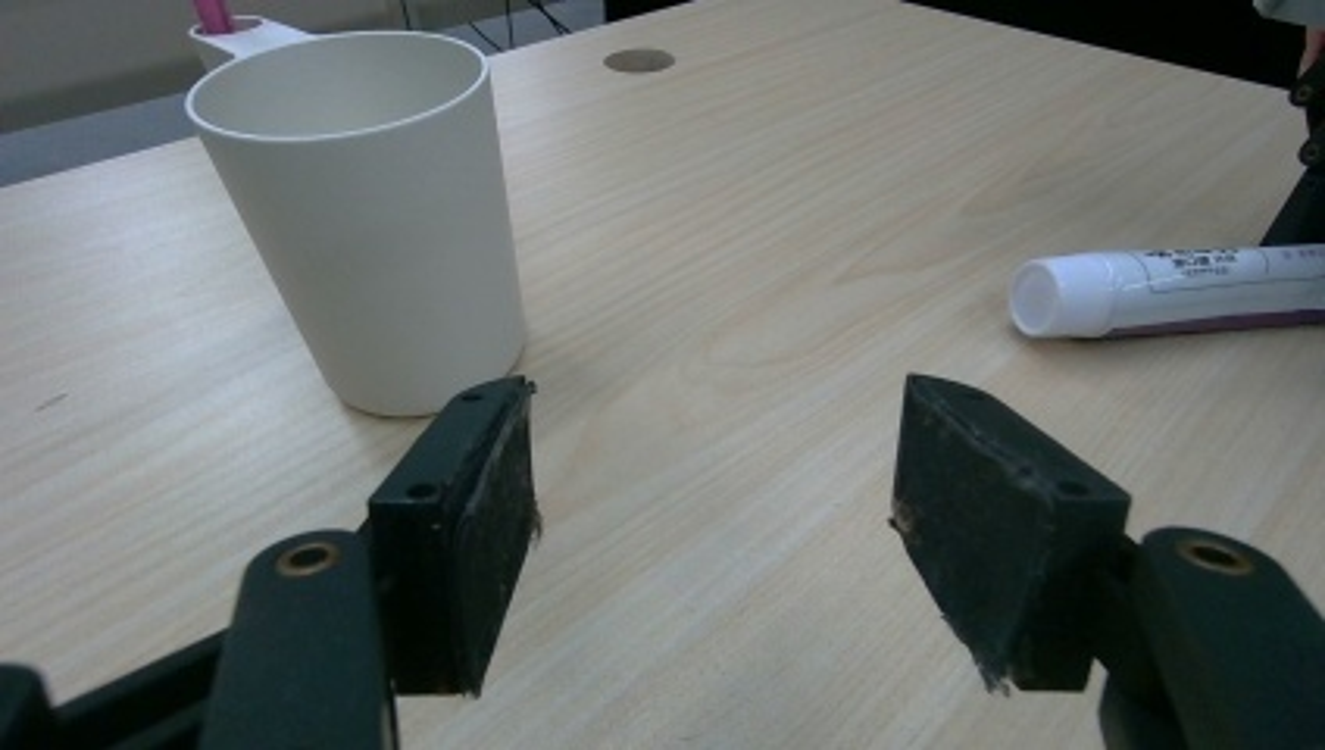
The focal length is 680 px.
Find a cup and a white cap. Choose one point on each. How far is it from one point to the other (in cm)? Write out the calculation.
Cup: pixel (342, 117), depth: about 21.1 cm
White cap: pixel (1060, 295), depth: about 22.1 cm
Difference in the image plane: about 23.7 cm
Depth difference = 22.1 - 21.1 = 1.0 cm
Total distance = sqrt(difference in the image plane^2 + depth difference^2) = sqrt(23.7^2 + 1.0^2) = 23.7 cm
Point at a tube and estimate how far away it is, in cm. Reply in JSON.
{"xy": [1120, 292], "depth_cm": 22.1}
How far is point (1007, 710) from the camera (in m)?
0.152
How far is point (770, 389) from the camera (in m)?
0.229
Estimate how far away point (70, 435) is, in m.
0.219
